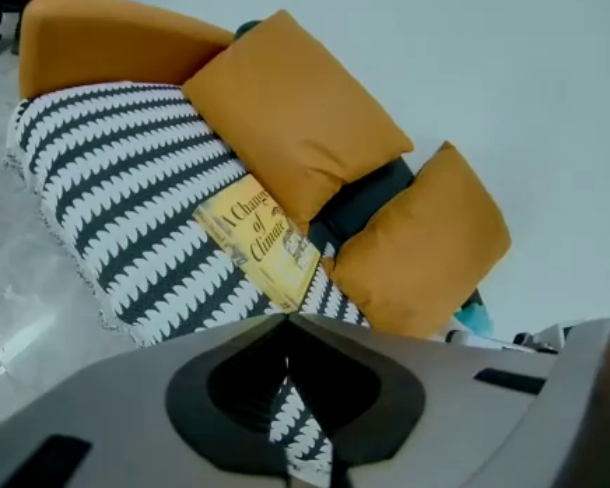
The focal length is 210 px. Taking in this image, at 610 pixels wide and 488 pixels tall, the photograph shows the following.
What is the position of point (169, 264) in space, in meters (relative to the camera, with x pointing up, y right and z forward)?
(-0.034, -0.187, 0.263)

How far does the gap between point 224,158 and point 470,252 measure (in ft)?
2.139

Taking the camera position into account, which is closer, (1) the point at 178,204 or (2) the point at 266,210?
(1) the point at 178,204

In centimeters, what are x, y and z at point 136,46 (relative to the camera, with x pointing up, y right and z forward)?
(39.0, -33.6, 23.3)

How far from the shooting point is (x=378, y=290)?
1.603ft

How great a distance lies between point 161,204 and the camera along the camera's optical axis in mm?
277

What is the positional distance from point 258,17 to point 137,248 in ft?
2.529

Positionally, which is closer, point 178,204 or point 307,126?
point 178,204

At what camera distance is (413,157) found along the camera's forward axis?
578mm

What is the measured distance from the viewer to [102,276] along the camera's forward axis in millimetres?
212

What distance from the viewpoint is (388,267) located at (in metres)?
0.480

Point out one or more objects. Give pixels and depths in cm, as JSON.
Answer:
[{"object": "book", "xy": [260, 238], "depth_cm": 35.7}]

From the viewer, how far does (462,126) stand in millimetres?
483

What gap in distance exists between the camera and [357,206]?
1.971 ft

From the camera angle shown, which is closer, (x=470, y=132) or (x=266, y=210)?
(x=266, y=210)

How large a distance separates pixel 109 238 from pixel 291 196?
328mm

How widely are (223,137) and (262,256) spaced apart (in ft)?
0.902

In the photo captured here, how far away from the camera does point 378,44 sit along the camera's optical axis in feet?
1.400
